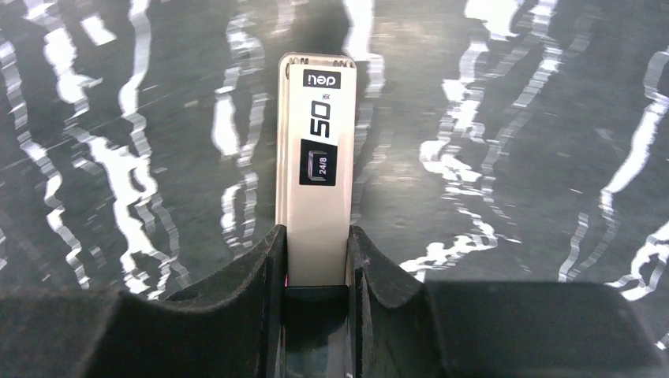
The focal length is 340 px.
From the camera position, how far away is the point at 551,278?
19.6 cm

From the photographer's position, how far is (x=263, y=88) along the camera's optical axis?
0.15 meters

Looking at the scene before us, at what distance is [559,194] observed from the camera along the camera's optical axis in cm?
17.5

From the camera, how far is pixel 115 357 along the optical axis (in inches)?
1.55

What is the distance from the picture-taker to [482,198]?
17.5 cm

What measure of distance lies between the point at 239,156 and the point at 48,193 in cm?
10.0

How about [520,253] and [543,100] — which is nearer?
[543,100]

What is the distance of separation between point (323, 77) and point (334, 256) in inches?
2.78

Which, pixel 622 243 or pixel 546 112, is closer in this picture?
pixel 546 112

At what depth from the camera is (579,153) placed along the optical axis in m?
0.17

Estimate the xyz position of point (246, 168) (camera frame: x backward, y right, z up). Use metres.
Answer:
(-0.167, -0.043, 0.012)

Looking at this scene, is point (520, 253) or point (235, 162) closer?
point (235, 162)

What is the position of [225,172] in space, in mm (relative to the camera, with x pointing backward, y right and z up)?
(-168, -54, 10)

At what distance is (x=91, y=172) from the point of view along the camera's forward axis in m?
0.17

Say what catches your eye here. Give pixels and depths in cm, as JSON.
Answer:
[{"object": "beige stapler", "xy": [315, 165], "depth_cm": 13.2}]

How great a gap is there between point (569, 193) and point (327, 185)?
5.14 inches

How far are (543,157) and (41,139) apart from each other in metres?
0.24

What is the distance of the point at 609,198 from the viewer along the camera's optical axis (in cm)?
17.6
